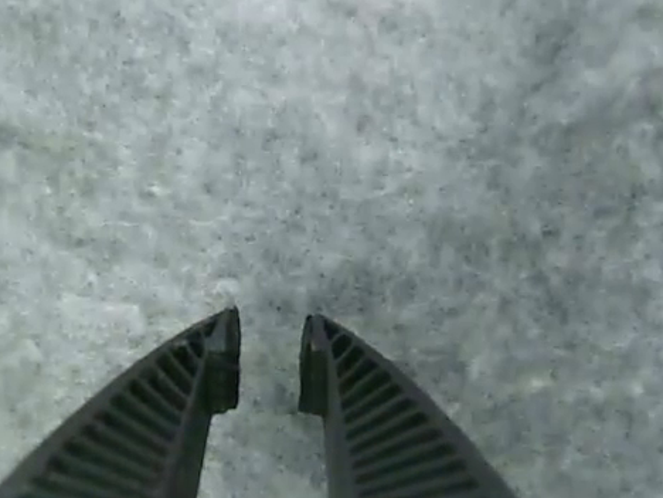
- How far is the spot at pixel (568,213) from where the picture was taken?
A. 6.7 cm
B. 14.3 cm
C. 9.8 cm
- B.
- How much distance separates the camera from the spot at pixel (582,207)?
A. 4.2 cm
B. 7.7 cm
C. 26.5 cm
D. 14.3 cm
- D.
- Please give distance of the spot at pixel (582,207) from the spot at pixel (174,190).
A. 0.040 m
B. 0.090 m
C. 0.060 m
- B.
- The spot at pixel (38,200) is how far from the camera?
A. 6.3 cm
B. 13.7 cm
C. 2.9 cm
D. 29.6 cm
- B.
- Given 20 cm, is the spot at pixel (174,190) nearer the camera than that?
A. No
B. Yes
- B.
